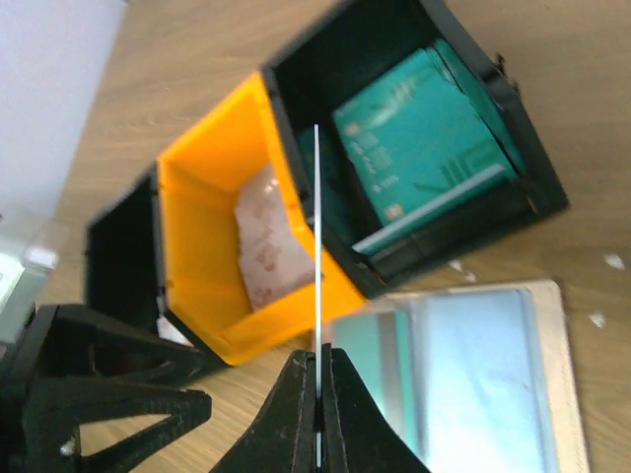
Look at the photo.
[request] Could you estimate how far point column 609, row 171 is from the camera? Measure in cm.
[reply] Estimated at 21cm.
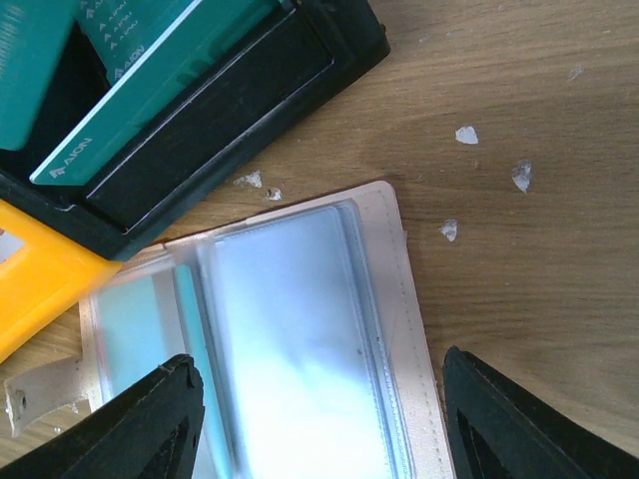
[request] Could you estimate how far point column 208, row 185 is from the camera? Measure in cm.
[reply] Estimated at 14cm.
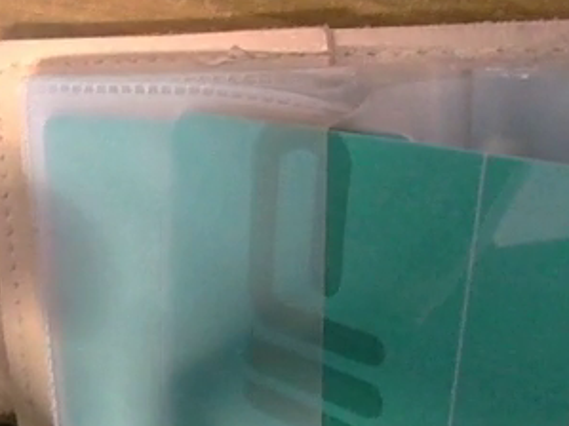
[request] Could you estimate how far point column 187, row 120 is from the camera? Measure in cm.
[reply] Estimated at 9cm.
